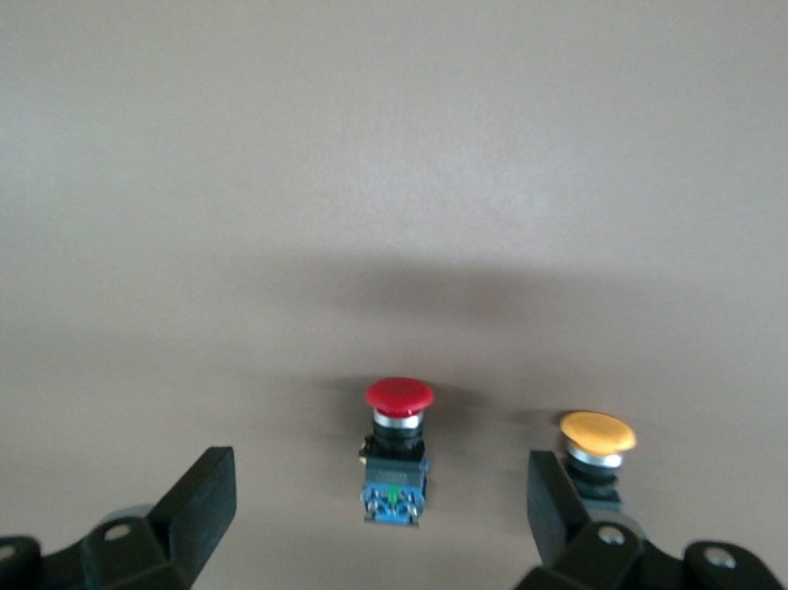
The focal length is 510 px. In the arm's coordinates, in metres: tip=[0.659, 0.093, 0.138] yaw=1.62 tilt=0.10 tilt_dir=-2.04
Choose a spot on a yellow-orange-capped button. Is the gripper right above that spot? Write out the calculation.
Yellow-orange-capped button: pixel (596, 433)
Spot straight below the gripper: (419, 364)
Gap right in the picture: about 0.099 m
Gap up in the picture: about -0.033 m
Picture right, in the arm's axes = (cos(yaw), sin(yaw)) = (cos(1.62), sin(1.62)) = (-0.049, 0.999)
Picture up, in the arm's axes = (-sin(yaw), cos(yaw)) = (-0.999, -0.049)
Move = gap right * picture right + gap up * picture up = 0.099 * (-0.049, 0.999) + (-0.033) * (-0.999, -0.049) = (0.028, 0.101) m
Target = tip + move = (0.659, 0.093) + (0.028, 0.101) = (0.687, 0.194) m
Length of the move = sqrt(0.028^2 + 0.101^2) = 0.105 m
Lined up (within 0.02 m)? 0.105 >= 0.02, so no
